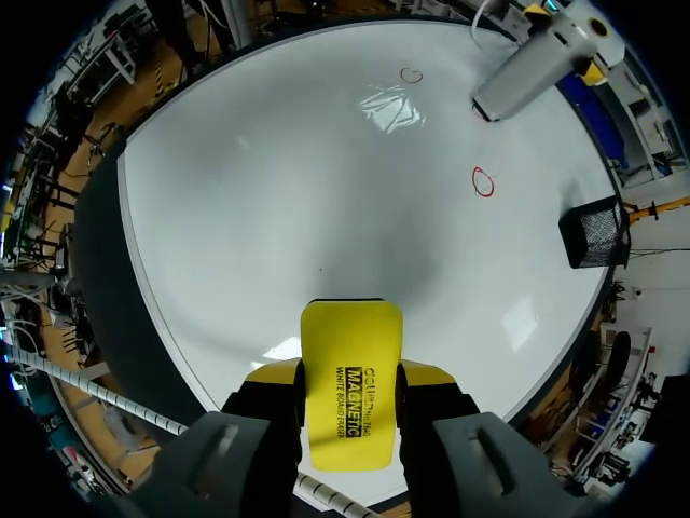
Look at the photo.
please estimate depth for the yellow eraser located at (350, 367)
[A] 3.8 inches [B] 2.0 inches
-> A
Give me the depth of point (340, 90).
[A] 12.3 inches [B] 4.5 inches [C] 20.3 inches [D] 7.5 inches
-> D
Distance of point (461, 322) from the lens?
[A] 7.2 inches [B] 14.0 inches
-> A
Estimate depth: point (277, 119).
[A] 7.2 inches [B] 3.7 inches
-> A
